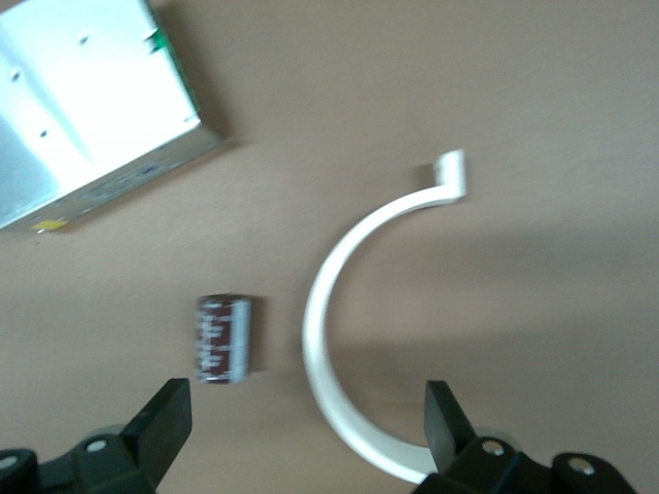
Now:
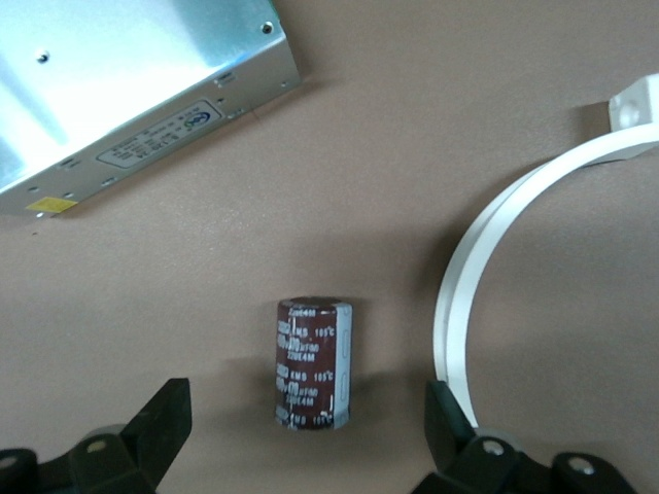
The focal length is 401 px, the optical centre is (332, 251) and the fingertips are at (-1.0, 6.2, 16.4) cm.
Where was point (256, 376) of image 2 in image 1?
[188, 348]
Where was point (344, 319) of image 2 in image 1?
[242, 310]
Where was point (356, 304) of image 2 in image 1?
[259, 299]
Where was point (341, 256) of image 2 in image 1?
[249, 266]
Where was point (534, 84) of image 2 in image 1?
[386, 149]
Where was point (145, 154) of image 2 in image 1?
[113, 192]
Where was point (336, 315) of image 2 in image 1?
[235, 307]
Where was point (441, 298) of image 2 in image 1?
[311, 299]
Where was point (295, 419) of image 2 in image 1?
[205, 376]
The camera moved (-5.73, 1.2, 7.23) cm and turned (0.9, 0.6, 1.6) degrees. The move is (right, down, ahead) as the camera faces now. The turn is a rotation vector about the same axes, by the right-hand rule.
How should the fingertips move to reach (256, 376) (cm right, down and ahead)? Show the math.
In image 1: (188, 348)
Lens distortion: small
With the camera's turn undone = (188, 348) rotated by (-0.9, -0.6, -1.6) degrees = (186, 359)
Shift in x = 186 - 256 = -70 px
Pixels from centre = 186 - 332 = -146 px
Depth = (focal length * move right - pixels from centre * move ahead) / shift = (401 * (-5.73) - (-146) * 7.23) / (-70) = (-2297.73 - (-1055.58)) / (-70) = -1242.15 / (-70) = 17.7 cm
Right of the camera = (x - centre x) * depth / focal length = (256 - 332) * 17.7 / 401 = -3.4 cm
Down from the camera = (y - centre y) * depth / focal length = (376 - 251) * 17.7 / 401 = 5.5 cm
Offset = (right, down, depth) - fingertips = (-3.4, 5.5, 17.7) - (-1.0, 6.2, 16.4) = (-2.4, -0.7, 1.3) cm
Between the fingers? maybe
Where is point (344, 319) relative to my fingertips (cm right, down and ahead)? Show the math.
In image 1: (242, 310)
Lens distortion: small
With the camera's turn undone = (242, 310) rotated by (-0.9, -0.6, -1.6) degrees = (239, 319)
Shift in x = 239 - 344 = -105 px
Pixels from centre = 239 - 332 = -93 px
Depth = (focal length * move right - pixels from centre * move ahead) / shift = (401 * (-5.73) - (-93) * 7.23) / (-105) = (-2297.73 - (-672.39)) / (-105) = -1625.34 / (-105) = 15.5 cm
Right of the camera = (x - centre x) * depth / focal length = (344 - 332) * 15.5 / 401 = 0.5 cm
Down from the camera = (y - centre y) * depth / focal length = (319 - 251) * 15.5 / 401 = 2.6 cm
Offset = (right, down, depth) - fingertips = (0.5, 2.6, 15.5) - (-1.0, 6.2, 16.4) = (1.5, -3.6, -0.9) cm
Between the fingers? no
